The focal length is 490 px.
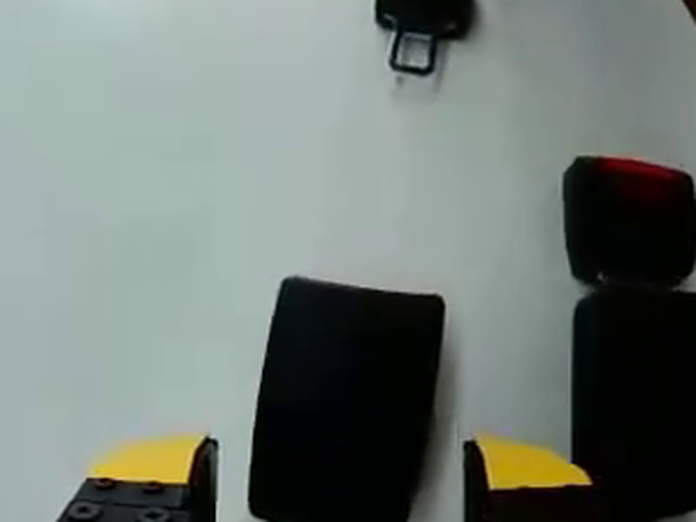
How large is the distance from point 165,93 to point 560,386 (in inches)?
8.26

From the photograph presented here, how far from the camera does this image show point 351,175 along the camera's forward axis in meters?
0.190

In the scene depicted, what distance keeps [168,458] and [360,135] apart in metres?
0.146

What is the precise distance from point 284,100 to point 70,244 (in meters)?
0.112

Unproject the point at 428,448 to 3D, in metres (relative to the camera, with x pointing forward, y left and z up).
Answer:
(0.147, -0.025, -0.060)

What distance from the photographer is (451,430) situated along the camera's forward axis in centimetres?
14.9

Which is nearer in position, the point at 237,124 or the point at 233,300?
the point at 233,300

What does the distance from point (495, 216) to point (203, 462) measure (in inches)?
5.27

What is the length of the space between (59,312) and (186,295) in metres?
0.056

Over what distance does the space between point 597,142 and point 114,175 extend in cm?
21.3

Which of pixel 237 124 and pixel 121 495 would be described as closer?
pixel 121 495

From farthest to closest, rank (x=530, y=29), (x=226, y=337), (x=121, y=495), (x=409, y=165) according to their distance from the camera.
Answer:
(x=530, y=29) > (x=409, y=165) > (x=226, y=337) > (x=121, y=495)

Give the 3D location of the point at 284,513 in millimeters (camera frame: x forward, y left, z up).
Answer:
(120, 16, -68)

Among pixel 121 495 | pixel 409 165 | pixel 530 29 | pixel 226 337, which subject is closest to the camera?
pixel 121 495

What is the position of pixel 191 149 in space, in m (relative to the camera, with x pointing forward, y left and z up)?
(0.199, 0.067, 0.047)

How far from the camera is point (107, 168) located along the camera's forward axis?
0.650 feet

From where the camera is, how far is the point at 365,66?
8.48 inches

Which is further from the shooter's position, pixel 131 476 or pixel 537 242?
pixel 537 242

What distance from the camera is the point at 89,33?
0.243 meters

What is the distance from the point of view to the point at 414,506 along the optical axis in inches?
5.47

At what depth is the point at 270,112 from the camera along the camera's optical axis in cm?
20.6

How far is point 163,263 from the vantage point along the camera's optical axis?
178mm

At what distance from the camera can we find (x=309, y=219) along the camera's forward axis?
183 mm
